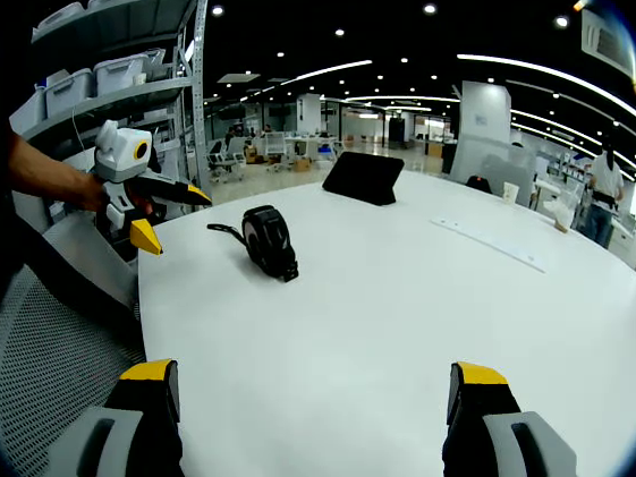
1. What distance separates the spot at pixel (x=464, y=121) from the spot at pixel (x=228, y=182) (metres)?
4.675 m.
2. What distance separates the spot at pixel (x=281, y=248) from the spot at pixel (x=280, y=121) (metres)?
5.677 m.
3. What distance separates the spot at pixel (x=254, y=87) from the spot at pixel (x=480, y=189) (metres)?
5.593 m.
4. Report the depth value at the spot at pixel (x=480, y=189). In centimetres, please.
92.3 cm.
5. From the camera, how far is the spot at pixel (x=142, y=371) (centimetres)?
7.4 cm.
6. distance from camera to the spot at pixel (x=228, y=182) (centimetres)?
368.8 cm.
